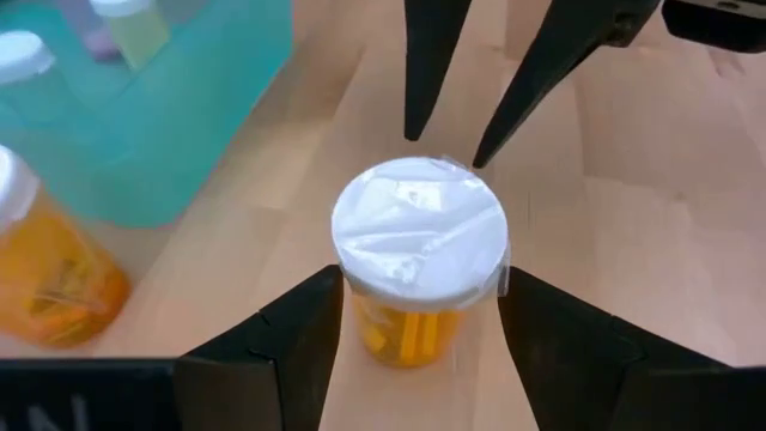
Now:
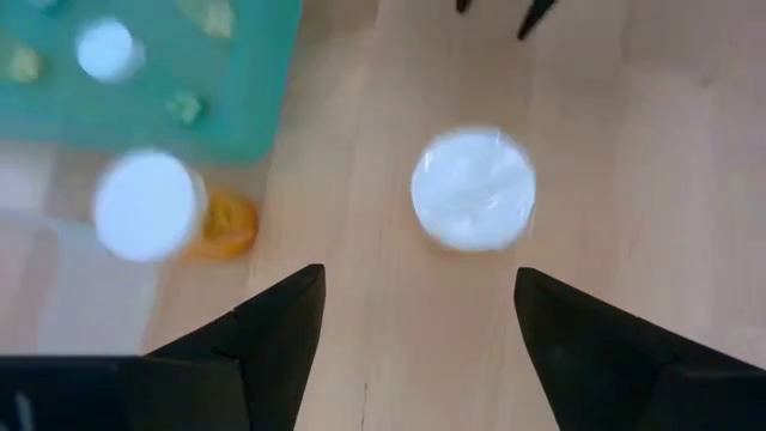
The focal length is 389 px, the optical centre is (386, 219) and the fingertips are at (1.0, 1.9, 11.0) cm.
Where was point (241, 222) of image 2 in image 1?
[98, 284]
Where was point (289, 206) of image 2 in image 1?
[178, 284]
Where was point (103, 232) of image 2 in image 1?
out of view
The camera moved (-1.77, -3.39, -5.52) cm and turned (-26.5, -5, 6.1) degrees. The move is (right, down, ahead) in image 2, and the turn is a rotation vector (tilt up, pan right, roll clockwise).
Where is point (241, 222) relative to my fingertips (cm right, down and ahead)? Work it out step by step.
In image 1: (98, 284)
Lens distortion: small
Corrected for the turn = (98, 284) rotated by (26.5, 5, -6.1) degrees = (143, 130)
Shift in x = 143 - 241 = -98 px
Pixels from centre = 143 - 386 = -243 px
Depth = (focal length * move right - pixels from centre * move ahead) / shift = (389 * (-1.77) - (-243) * (-5.52)) / (-98) = (-688.53 - 1341.36) / (-98) = -2029.89 / (-98) = 20.7 cm
Right of the camera = (x - centre x) * depth / focal length = (241 - 386) * 20.7 / 389 = -7.7 cm
Down from the camera = (y - centre y) * depth / focal length = (222 - 219) * 20.7 / 389 = 0.2 cm
From the fingertips = (right, down, depth) - fingertips = (-7.7, 0.2, 20.7) - (1.0, 1.9, 11.0) = (-8.7, -1.7, 9.7) cm
Between the fingers? no
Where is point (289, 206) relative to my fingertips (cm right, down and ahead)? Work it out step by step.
In image 1: (178, 284)
Lens distortion: small
Corrected for the turn = (178, 284) rotated by (26.5, 5, -6.1) degrees = (215, 121)
Shift in y = 121 - 206 = -85 px
Pixels from centre = 121 - 219 = -98 px
Depth = (focal length * move down - pixels from centre * move ahead) / shift = (389 * (-3.39) - (-98) * (-5.52)) / (-85) = (-1318.71 - 540.96) / (-85) = -1859.67 / (-85) = 21.9 cm
Right of the camera = (x - centre x) * depth / focal length = (289 - 386) * 21.9 / 389 = -5.5 cm
Down from the camera = (y - centre y) * depth / focal length = (206 - 219) * 21.9 / 389 = -0.7 cm
From the fingertips = (right, down, depth) - fingertips = (-5.5, -0.7, 21.9) - (1.0, 1.9, 11.0) = (-6.5, -2.6, 10.9) cm
Between the fingers? no
